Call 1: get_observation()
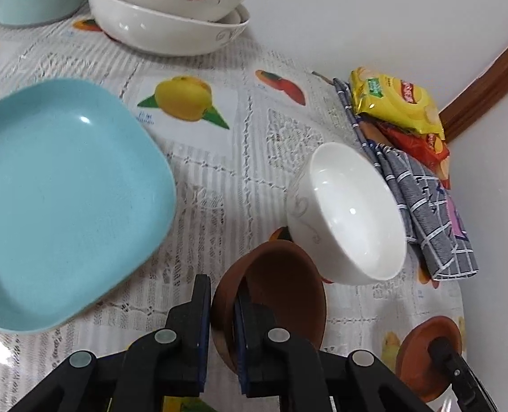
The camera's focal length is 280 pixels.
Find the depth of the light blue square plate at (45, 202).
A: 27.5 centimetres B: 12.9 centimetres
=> B
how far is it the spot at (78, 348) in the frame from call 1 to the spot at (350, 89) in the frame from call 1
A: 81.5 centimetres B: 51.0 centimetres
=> B
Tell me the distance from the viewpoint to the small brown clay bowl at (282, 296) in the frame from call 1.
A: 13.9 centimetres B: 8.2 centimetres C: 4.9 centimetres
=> A
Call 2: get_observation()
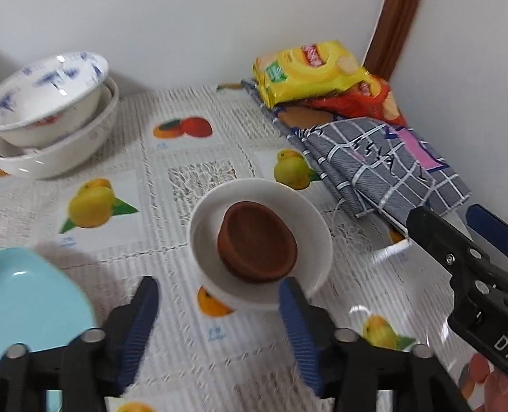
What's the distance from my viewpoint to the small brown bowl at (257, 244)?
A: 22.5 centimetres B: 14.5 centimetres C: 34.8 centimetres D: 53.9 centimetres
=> A
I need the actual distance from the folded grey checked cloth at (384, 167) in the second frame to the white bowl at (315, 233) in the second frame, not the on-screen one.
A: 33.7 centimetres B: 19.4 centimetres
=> B
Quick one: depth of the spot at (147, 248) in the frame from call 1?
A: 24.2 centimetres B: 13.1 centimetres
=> B
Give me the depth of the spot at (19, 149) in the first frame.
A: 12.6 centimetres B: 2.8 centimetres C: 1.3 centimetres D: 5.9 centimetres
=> A
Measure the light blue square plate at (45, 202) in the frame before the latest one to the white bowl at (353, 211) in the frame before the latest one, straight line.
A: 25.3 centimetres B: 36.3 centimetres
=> A
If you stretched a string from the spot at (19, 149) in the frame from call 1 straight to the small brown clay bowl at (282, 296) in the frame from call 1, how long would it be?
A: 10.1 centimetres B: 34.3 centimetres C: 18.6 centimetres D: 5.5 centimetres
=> C
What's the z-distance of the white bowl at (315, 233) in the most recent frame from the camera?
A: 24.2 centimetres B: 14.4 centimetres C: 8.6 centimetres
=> A
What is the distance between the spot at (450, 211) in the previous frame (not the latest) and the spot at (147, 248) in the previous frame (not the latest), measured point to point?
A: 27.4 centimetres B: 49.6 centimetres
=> B
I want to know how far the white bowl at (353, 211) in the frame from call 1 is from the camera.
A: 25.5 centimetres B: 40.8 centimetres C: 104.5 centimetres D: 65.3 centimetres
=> A
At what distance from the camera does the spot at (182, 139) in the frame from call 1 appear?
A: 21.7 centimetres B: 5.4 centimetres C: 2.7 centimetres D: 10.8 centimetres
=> A
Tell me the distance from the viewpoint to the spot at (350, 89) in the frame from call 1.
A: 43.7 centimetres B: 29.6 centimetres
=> A
